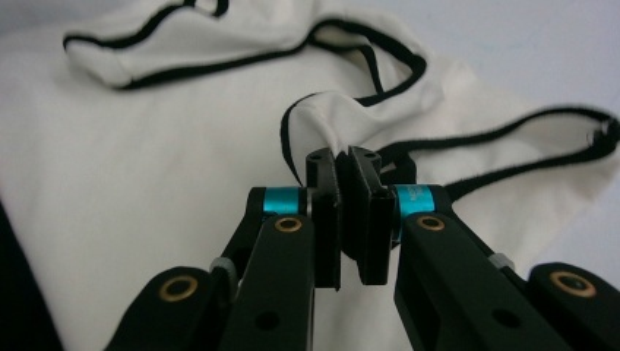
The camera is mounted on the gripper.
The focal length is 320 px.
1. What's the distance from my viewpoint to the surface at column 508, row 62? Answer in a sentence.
Along the camera's viewing axis, the surface at column 508, row 62 is 24.1 centimeters out.
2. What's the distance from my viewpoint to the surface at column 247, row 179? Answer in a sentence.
Along the camera's viewing axis, the surface at column 247, row 179 is 16.7 centimeters out.
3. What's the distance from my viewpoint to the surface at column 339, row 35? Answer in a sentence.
Along the camera's viewing axis, the surface at column 339, row 35 is 24.2 centimeters out.
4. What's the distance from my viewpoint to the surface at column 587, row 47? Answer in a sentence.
Along the camera's viewing axis, the surface at column 587, row 47 is 25.6 centimeters out.
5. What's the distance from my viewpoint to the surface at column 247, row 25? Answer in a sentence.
Along the camera's viewing axis, the surface at column 247, row 25 is 25.0 centimeters out.
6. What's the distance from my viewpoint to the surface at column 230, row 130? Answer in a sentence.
Along the camera's viewing axis, the surface at column 230, row 130 is 18.9 centimeters out.
